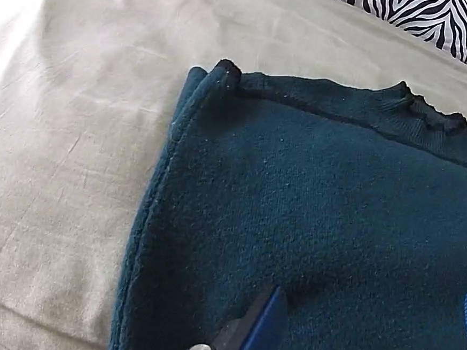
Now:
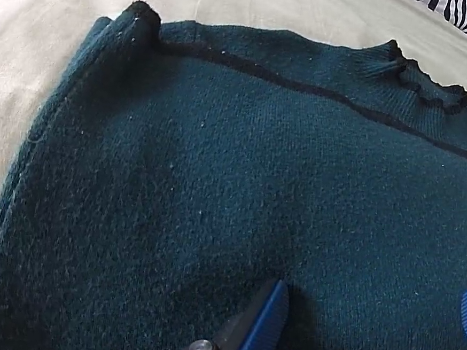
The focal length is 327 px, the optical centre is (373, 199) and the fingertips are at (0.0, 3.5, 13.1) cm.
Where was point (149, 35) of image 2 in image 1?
[236, 83]
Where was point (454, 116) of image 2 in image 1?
[455, 136]
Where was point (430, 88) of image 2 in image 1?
[434, 116]
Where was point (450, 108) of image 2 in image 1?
[451, 131]
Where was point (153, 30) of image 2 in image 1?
[238, 79]
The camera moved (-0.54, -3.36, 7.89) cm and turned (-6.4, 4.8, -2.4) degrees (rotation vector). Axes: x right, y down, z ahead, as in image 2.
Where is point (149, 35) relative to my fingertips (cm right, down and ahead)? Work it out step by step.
Same point in image 1: (236, 83)
Lens distortion: too large to triangulate
Estimated depth ≈ 11.5 cm
Right of the camera ≈ -10.8 cm
Down from the camera ≈ -8.0 cm
From the fingertips = (right, down, depth) − fingertips = (-10.8, -8.0, 11.5) − (0.0, 3.5, 13.1) = (-10.8, -11.5, -1.6) cm
Between the fingers? no
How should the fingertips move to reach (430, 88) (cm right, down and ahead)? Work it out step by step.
Same point in image 1: (434, 116)
Lens distortion: small
Without the rotation = (434, 116) rotated by (6.4, -4.8, 2.4) degrees = (412, 79)
Disparity in x = 412 − 430 = -18 px
Pixels from centre = 412 − 373 = 39 px
Depth = (focal length × move right − pixels from centre × move ahead) / disparity = (327 × (-0.54) − 39 × 7.89) / (-18) = (-176.58 − 307.71) / (-18) = -484.29 / (-18) = 26.9 cm
Right of the camera ≈ 5.0 cm
Down from the camera ≈ -9.7 cm
From the fingertips = (right, down, depth) − fingertips = (5.0, -9.7, 26.9) − (0.0, 3.5, 13.1) = (5.0, -13.2, 13.8) cm
Between the fingers? no
